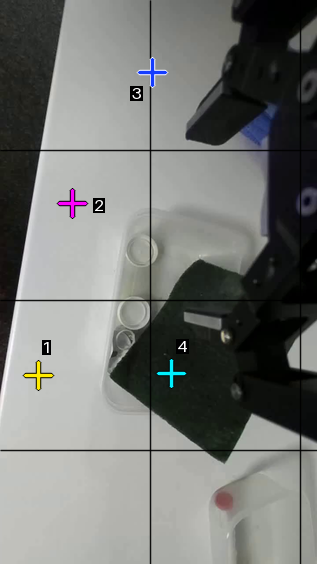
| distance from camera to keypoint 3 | 31.9 centimeters. |
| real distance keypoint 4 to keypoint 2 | 17.3 centimeters. |
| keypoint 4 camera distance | 27.3 centimeters. |
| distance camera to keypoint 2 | 28.9 centimeters. |
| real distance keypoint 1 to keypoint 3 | 30.6 centimeters. |
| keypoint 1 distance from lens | 27.8 centimeters. |
